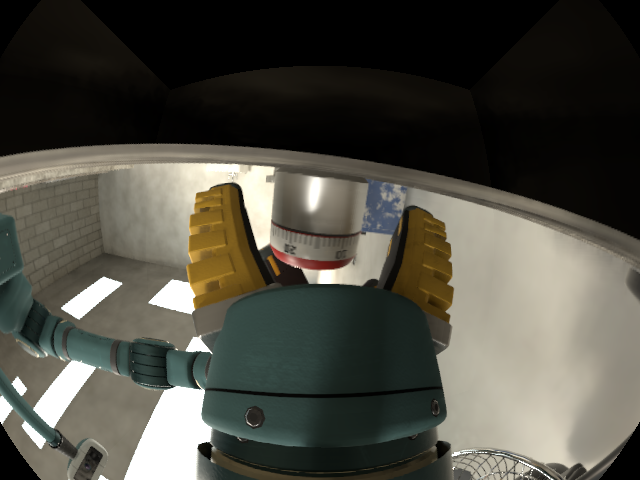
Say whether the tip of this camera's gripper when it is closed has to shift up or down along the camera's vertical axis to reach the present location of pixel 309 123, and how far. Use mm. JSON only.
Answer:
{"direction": "up", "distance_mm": 41}

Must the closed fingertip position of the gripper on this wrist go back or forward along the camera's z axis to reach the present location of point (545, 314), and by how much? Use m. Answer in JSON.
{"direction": "forward", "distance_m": 0.085}

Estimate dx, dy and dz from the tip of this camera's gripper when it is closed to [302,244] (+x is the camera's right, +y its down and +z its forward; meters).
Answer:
(-0.011, 0.012, 0.008)

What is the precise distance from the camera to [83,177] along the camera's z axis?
103.17 inches

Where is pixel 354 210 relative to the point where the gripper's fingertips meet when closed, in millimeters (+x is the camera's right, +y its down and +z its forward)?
(19, -8, 9)

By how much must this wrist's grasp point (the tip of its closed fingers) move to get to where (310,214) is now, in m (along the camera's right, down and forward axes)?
(-0.007, -0.004, 0.002)

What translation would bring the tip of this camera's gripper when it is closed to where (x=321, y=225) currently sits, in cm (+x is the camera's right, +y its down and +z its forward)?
(-0.1, 0.1, 0.4)

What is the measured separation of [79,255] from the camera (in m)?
2.742

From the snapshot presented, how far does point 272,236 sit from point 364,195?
63 millimetres

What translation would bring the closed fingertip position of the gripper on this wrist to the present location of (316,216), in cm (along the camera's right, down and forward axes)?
(-0.3, -0.3, 0.2)

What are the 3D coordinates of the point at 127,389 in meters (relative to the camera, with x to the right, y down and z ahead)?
(-1.917, 1.489, 1.239)

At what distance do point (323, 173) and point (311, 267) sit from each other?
0.055m

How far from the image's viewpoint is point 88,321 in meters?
1.738

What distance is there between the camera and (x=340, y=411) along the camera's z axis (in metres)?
0.028

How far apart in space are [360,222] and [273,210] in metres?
0.055

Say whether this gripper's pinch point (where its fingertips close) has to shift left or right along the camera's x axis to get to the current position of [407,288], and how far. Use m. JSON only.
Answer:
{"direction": "right", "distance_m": 0.029}

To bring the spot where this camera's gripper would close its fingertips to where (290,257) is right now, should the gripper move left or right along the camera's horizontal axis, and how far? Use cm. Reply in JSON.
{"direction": "left", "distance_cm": 1.9}

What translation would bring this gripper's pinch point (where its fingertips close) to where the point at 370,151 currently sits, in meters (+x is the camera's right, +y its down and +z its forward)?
(0.033, -0.050, 0.021)

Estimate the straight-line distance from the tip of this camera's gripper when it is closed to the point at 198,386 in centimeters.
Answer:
35.9

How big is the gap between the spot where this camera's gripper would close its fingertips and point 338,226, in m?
0.011
